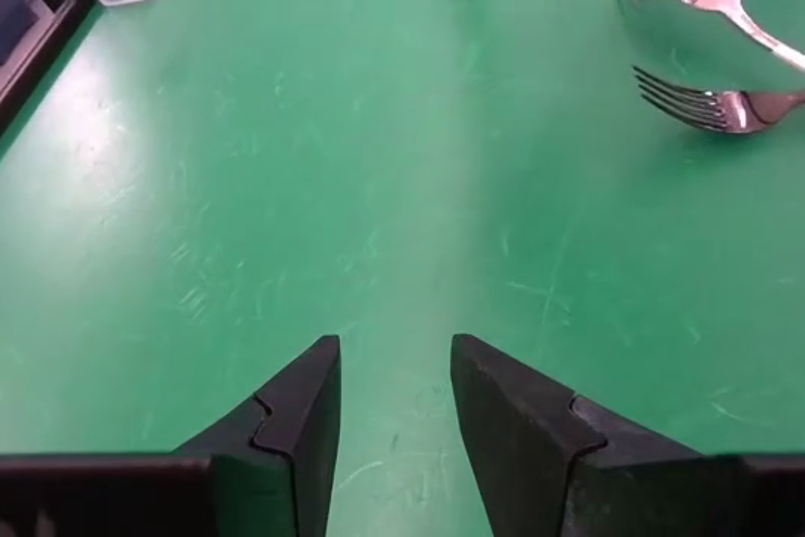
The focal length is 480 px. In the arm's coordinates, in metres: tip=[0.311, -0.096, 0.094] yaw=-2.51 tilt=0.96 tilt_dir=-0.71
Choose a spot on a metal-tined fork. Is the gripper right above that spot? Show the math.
Metal-tined fork: at (737, 112)
Where the gripper would land: (456, 453)
Gap right in the image ≈ 0.141 m
Gap up in the image ≈ 0.132 m
Image right, in the arm's axes = (cos(yaw), sin(yaw)) = (cos(-2.51), sin(-2.51)) = (-0.807, -0.590)
Image up, in the arm's axes = (-sin(yaw), cos(yaw)) = (0.590, -0.807)
Move = gap right × image right + gap up × image up = 0.141 × (-0.807, -0.590) + 0.132 × (0.590, -0.807) = (-0.036, -0.190) m
New position = tip + move = (0.311, -0.096) + (-0.036, -0.190) = (0.275, -0.286) m
Distance to move = √((-0.036)² + (-0.190)²) = 0.193 m
Lined up (within 0.02 m)? 0.193 ≥ 0.02, so no
